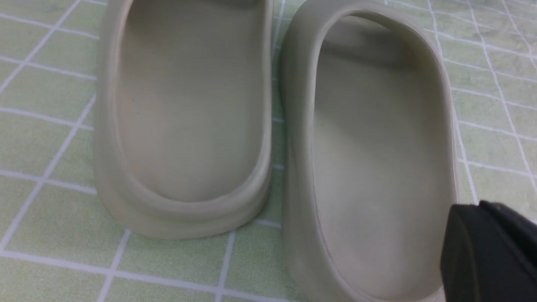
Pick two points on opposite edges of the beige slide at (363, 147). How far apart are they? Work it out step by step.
Physical size: about 9.1 cm
Endpoints: (286, 148), (453, 147)
Apparent size = sqrt((453 - 286)^2 + (148 - 147)^2) = 167 px
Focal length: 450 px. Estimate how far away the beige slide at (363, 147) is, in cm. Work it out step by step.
Depth = focal length * physical size / apparent size = 450 * 9.1 / 167 = 24.5 cm
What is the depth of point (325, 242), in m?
0.192
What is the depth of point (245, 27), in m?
0.298
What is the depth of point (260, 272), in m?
0.213
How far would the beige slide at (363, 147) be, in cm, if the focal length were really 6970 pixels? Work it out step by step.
Depth = focal length * physical size / apparent size = 6970 * 9.1 / 167 = 379.8 cm
